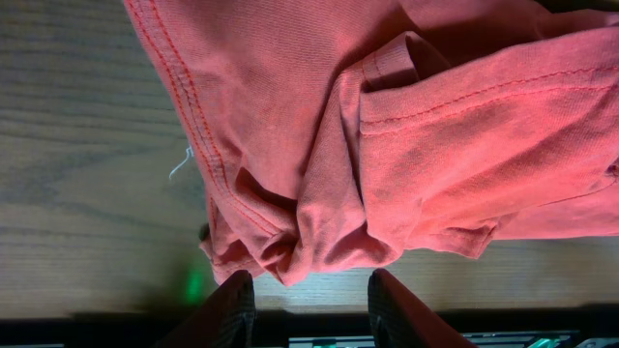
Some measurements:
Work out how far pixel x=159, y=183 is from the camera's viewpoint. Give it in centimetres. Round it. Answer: 19 cm
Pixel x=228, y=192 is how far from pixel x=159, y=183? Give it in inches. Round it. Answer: 2 in
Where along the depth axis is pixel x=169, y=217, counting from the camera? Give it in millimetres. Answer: 206 mm
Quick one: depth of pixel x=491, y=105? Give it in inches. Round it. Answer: 5 in
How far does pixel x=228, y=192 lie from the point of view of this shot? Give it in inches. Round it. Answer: 6 in
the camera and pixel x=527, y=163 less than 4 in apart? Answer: no
